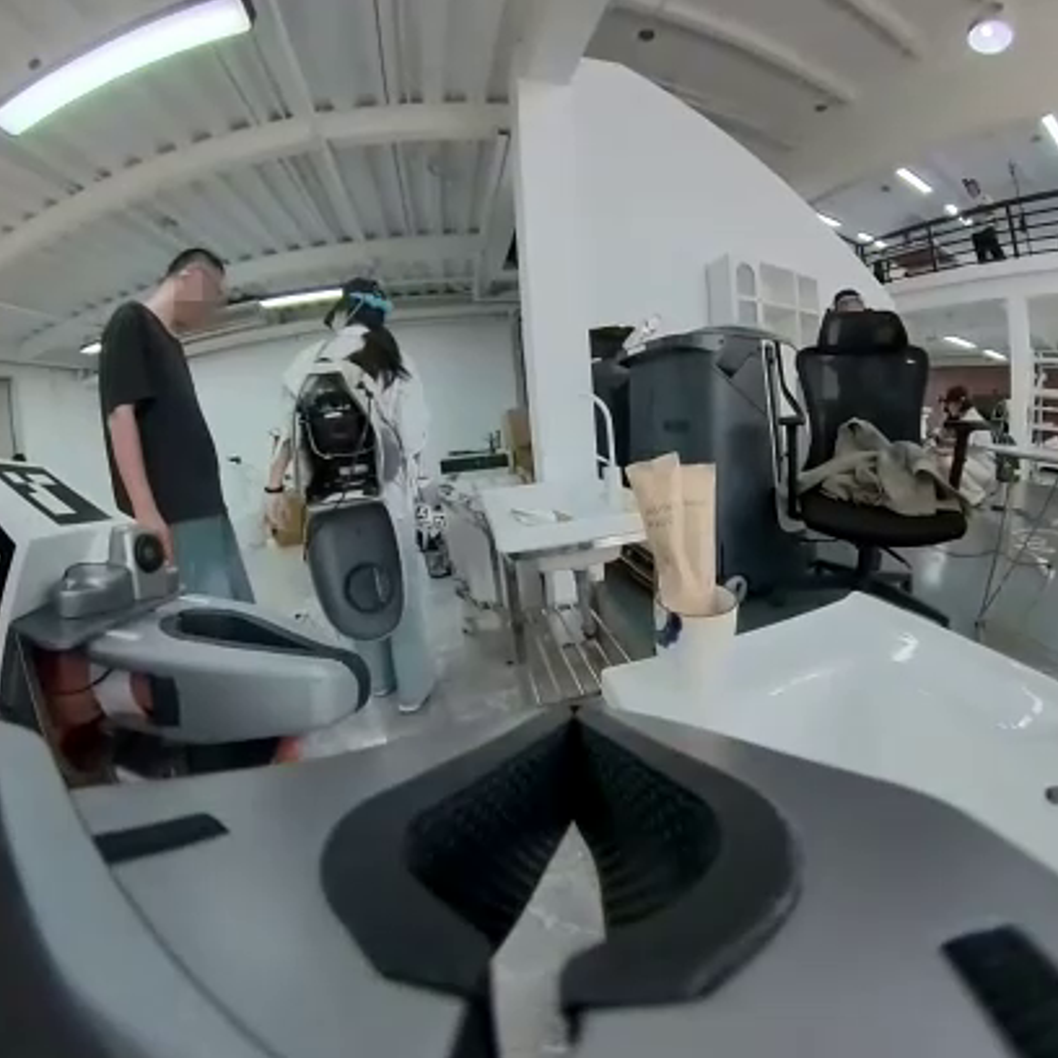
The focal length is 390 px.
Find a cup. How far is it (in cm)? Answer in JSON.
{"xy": [696, 641], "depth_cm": 32.8}
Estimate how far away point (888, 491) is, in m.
1.051
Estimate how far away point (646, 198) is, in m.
2.281
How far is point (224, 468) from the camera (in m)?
3.727
